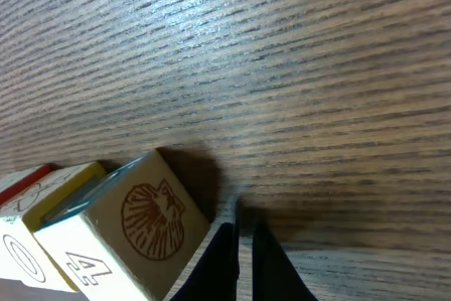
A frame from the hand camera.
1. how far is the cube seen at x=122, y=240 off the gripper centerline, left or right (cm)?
3 to the left
